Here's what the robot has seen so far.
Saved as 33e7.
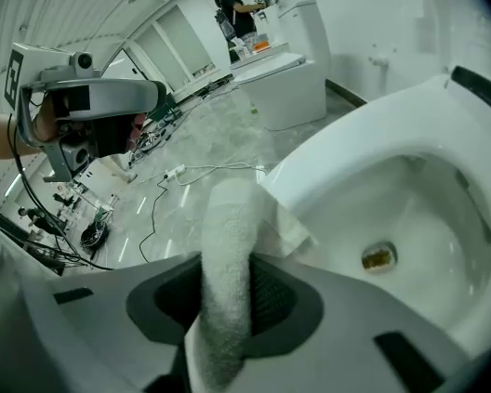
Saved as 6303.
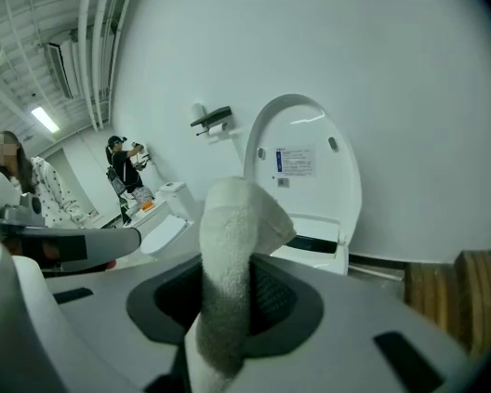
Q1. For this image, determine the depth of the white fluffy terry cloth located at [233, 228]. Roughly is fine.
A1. 9 cm.

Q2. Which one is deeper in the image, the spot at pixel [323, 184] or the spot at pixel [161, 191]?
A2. The spot at pixel [161, 191].

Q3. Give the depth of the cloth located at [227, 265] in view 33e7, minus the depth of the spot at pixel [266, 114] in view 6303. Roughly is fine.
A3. -38 cm.

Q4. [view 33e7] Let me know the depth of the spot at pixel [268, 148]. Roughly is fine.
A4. 87 cm.

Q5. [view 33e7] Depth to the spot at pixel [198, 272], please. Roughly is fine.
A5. 9 cm.

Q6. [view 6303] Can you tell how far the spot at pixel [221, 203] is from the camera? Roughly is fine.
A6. 10 cm.

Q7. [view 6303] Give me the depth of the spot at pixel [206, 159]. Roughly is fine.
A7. 105 cm.

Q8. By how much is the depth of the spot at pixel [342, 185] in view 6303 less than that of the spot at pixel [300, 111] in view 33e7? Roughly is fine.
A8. 37 cm.

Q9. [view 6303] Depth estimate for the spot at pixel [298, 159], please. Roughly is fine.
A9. 48 cm.

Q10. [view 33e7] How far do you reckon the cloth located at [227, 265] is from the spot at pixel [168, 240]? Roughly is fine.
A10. 84 cm.

